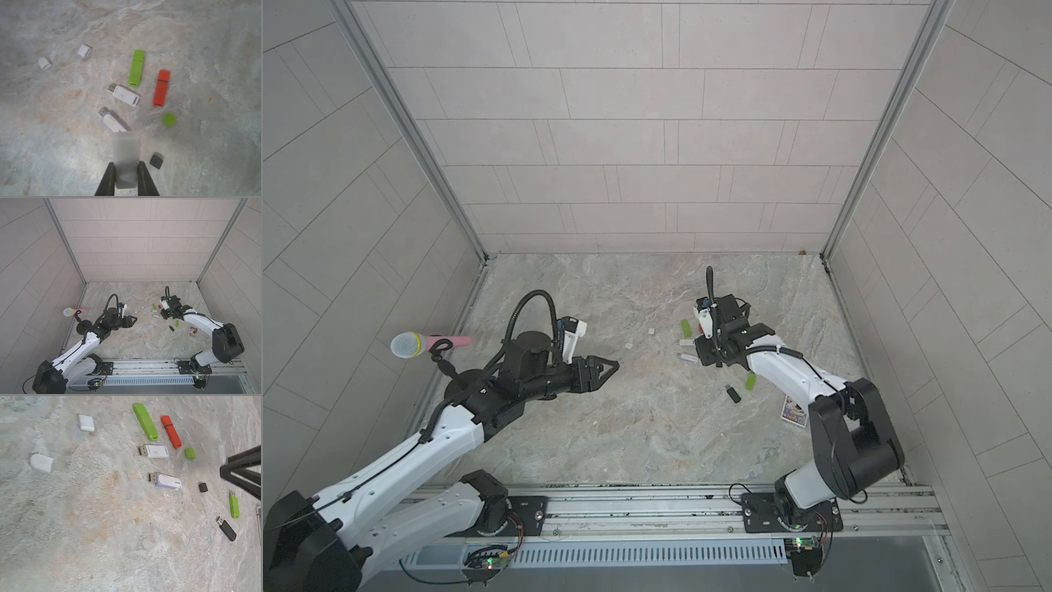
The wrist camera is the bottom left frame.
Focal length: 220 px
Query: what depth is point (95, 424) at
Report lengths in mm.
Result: 312 mm
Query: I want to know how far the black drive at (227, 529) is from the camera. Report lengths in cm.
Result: 37.1 cm
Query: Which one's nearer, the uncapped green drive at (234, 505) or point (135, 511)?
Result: point (135, 511)
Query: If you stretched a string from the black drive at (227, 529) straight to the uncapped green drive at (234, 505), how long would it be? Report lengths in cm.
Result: 6.0 cm
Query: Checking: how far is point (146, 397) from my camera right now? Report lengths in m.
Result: 0.376 m
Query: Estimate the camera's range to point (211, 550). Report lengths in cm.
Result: 34.7 cm
